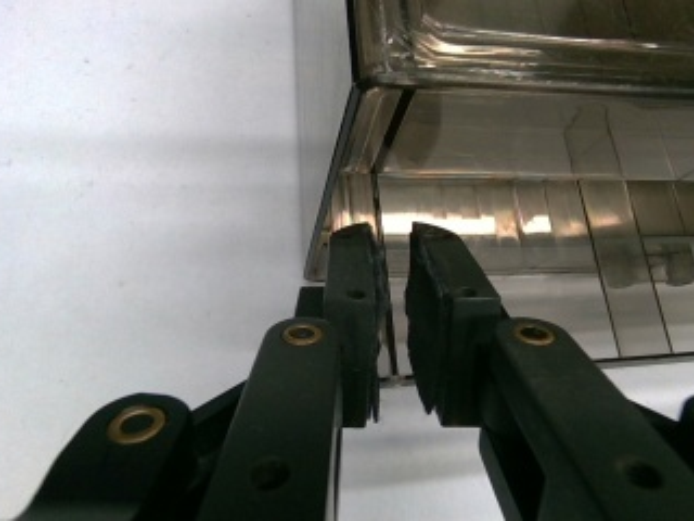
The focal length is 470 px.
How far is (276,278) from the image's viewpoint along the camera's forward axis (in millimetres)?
157

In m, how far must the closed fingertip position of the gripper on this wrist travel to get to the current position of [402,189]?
0.07

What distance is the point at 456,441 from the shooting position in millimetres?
150

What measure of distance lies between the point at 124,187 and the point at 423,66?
0.13 m

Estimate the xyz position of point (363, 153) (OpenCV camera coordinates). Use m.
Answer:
(0.003, -0.019, 0.084)

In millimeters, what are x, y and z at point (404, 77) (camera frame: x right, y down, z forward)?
(8, -26, 65)

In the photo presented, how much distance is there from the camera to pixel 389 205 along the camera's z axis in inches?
6.61

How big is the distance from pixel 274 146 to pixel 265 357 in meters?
0.12

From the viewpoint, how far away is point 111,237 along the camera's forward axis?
154 mm

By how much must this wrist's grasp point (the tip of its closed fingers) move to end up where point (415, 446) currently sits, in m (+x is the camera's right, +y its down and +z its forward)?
(0.009, 0.051, 0.034)

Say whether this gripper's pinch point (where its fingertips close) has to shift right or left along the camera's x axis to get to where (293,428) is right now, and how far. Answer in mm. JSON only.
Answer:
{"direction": "left", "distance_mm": 18}

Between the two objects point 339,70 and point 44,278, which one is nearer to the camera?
point 339,70

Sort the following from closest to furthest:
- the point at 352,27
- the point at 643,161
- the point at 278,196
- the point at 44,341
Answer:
the point at 352,27
the point at 643,161
the point at 44,341
the point at 278,196

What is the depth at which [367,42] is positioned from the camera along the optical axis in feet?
0.21

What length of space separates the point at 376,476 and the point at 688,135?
0.12 m

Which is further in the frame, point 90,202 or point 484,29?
point 90,202

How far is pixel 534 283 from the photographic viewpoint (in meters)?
0.17

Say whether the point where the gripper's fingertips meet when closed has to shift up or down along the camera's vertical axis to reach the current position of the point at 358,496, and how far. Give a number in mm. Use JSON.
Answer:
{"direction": "down", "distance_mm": 63}

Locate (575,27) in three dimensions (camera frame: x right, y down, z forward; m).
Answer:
(0.036, -0.036, 0.072)

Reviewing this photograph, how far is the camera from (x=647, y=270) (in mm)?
177

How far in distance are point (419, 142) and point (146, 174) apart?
0.371 feet

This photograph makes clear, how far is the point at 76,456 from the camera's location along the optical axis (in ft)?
0.17

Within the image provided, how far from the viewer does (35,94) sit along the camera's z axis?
0.538 feet

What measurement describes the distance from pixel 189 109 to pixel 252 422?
0.14 metres

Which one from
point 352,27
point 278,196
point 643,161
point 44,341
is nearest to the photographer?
point 352,27

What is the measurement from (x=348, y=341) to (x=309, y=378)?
0.02 m

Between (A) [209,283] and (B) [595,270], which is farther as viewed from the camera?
(B) [595,270]
